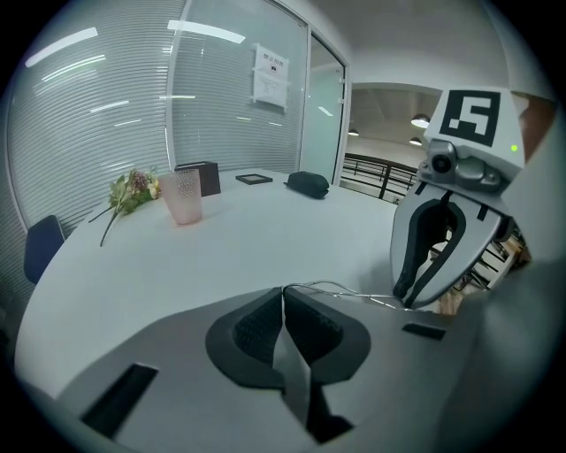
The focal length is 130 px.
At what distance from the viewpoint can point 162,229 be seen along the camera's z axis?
0.701ft

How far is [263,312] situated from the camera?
0.245 feet

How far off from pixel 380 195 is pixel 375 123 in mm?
2783

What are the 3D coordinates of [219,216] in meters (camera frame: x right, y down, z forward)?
(-0.135, -0.018, 0.271)

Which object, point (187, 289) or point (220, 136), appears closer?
point (187, 289)

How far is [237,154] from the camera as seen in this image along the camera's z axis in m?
0.843

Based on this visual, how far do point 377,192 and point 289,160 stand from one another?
205.5cm

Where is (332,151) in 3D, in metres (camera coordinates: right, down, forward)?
(0.733, -1.091, 1.785)

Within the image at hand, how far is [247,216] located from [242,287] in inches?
6.73

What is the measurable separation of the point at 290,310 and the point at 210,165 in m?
0.414

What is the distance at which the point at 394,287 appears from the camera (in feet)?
0.289

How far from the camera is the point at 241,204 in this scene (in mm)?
331

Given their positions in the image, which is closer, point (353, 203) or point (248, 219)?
point (248, 219)

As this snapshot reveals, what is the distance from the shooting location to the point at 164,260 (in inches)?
5.94

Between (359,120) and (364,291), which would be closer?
(364,291)

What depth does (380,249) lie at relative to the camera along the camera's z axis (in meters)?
0.197

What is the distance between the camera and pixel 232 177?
25.37 inches
